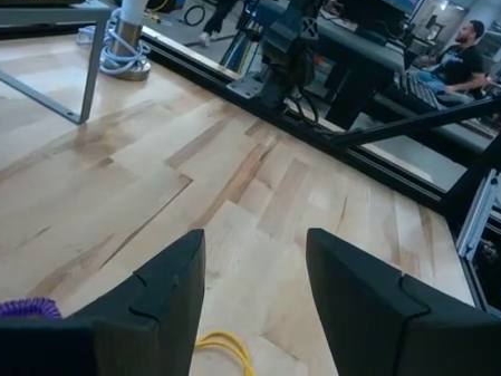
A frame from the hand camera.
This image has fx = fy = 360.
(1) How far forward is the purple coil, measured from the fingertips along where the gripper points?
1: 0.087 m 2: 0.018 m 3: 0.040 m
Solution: 1
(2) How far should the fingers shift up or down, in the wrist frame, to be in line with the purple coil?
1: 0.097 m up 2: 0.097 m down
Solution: 2
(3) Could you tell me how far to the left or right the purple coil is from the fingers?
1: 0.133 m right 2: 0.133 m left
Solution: 2
